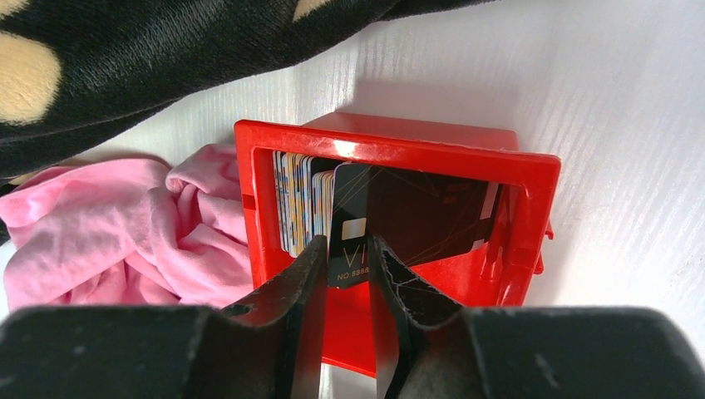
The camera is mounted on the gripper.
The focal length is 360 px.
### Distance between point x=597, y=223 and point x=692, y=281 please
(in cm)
5.3 cm.

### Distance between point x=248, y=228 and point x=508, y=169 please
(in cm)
11.4 cm.

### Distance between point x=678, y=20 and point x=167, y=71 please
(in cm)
20.4 cm.

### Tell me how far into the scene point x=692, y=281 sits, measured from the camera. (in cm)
17.8 cm.

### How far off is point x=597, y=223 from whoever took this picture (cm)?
18.3 cm.

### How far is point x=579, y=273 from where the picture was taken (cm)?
19.7 cm.

